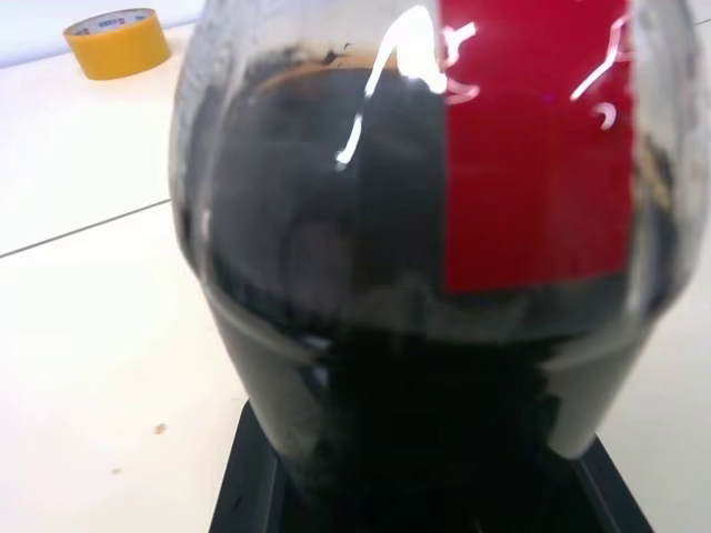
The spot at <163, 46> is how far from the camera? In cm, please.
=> The depth is 43.4 cm.
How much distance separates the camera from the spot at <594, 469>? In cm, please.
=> The camera is 6.4 cm from the spot at <594, 469>.
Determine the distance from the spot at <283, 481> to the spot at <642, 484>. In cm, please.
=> Best guess: 11.0 cm.
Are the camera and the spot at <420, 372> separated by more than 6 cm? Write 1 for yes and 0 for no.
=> 1
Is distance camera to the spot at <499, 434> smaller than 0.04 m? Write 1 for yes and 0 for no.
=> 0
